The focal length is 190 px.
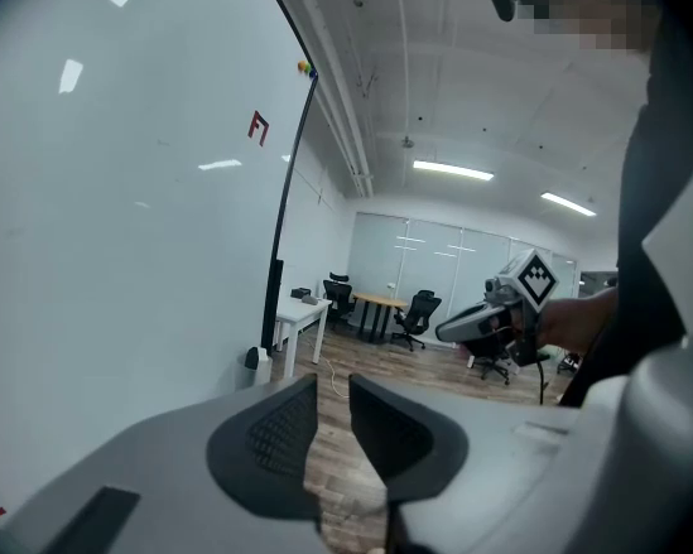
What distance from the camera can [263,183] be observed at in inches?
13.68

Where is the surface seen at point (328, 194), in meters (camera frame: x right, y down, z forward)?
(-0.288, -1.417, 3.130)

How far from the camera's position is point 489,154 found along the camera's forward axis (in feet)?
9.139

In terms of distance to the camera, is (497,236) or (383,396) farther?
(497,236)

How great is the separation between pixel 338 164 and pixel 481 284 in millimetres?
3775

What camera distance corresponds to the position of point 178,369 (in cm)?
20.9

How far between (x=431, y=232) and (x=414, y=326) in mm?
1985

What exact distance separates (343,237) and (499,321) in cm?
395.8

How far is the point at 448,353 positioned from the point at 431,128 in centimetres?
403.1

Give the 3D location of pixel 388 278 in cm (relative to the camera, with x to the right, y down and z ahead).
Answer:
(86.5, 2.4, 393.7)

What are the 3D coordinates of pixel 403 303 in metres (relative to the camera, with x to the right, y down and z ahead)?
(1.042, 0.481, 3.428)

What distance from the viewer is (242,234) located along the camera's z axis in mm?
322

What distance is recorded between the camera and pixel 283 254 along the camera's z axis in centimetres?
212.8

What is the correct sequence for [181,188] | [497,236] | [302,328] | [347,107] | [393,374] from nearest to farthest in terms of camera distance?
[181,188], [347,107], [393,374], [302,328], [497,236]

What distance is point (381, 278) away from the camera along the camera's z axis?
3.952m

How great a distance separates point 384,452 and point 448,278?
4.256 m

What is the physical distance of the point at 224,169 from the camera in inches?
9.68

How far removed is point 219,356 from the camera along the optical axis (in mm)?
298

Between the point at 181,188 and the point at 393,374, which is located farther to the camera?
the point at 393,374

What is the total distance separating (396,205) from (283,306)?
3.389m

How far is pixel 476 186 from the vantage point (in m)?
3.660

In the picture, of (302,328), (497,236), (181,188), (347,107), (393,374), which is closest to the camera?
(181,188)

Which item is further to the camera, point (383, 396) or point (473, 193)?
point (473, 193)
